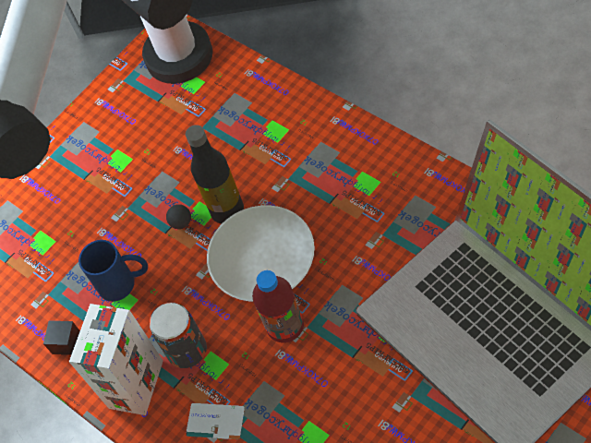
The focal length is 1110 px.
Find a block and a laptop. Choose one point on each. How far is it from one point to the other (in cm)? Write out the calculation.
Block: at (61, 337), depth ≈ 179.1 cm
Laptop: at (500, 296), depth ≈ 173.2 cm
Difference in the image plane ≈ 70.0 cm
Depth difference = 179.1 - 173.2 = 5.9 cm
Total distance = √(difference in the image plane² + depth difference²) = √(70.0² + 5.9²) = 70.2 cm
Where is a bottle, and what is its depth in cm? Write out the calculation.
Pixel: (212, 176)
Opposite edges: (195, 179), (227, 165)
Span in pixels = √((227 - 195)² + (179 - 165)²) = 35 px
Real span ≈ 5.6 cm
Distance from the camera = focal length × real span / span in pixels = 1110 × 5.6 / 35 = 177.6 cm
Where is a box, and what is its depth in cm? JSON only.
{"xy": [116, 359], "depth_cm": 160.5}
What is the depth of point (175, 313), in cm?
169.4
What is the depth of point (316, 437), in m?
1.68
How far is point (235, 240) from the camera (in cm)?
186.4
